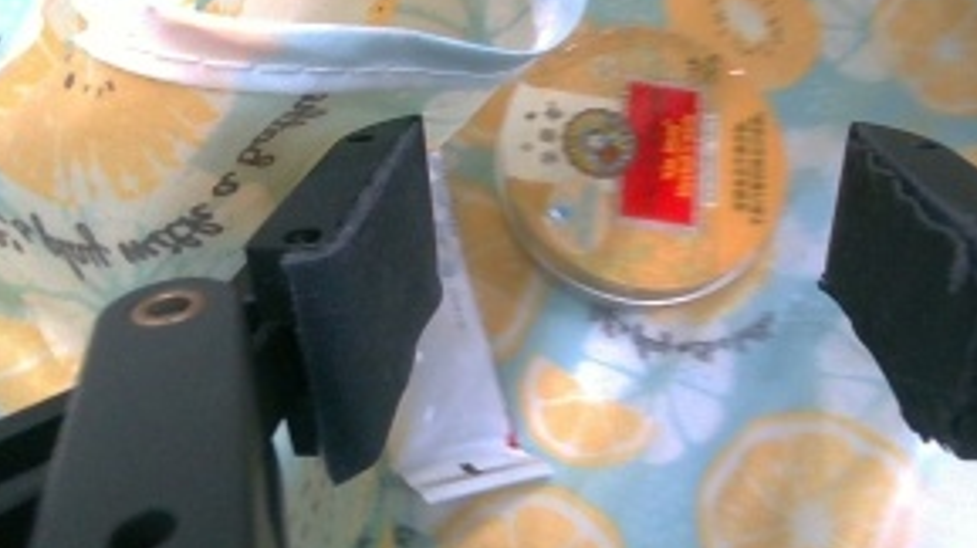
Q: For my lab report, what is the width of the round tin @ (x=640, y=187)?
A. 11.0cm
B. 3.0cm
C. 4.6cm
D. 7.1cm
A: D
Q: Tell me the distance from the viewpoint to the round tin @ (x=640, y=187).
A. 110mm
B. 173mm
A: B
